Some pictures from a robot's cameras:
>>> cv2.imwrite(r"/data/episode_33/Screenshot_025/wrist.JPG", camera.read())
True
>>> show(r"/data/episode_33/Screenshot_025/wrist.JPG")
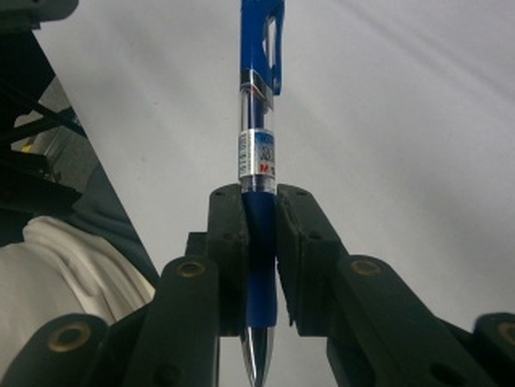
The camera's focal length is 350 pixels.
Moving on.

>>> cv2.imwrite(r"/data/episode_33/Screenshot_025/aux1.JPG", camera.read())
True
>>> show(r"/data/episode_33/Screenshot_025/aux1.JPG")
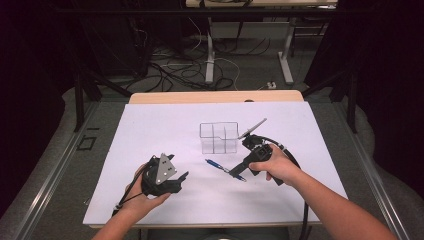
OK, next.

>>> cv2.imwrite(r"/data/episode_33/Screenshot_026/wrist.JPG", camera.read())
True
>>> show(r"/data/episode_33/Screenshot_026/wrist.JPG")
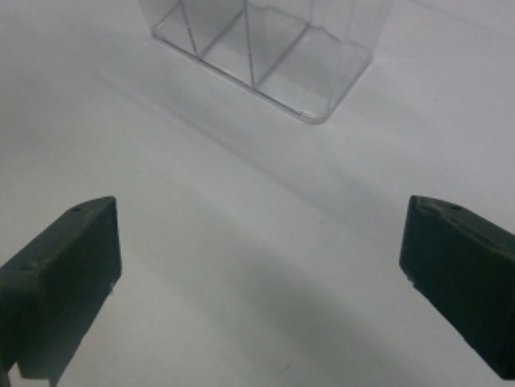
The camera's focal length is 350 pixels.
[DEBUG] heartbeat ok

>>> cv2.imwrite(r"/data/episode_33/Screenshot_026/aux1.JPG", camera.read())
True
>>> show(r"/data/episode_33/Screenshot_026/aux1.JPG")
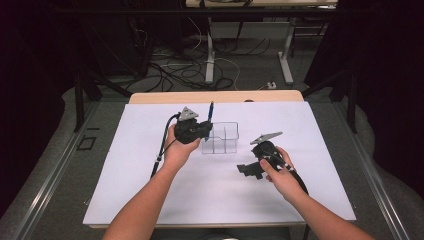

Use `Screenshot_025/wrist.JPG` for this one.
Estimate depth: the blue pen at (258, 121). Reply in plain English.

Its depth is about 0.099 metres.

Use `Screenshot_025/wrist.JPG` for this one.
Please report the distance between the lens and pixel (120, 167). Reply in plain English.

Pixel (120, 167) sits about 0.273 metres away.

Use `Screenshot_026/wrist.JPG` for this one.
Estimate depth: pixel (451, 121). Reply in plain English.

Somewhere near 0.186 metres.

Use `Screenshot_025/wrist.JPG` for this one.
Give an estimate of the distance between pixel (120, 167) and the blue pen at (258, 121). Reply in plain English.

Straight line: 0.206 metres.

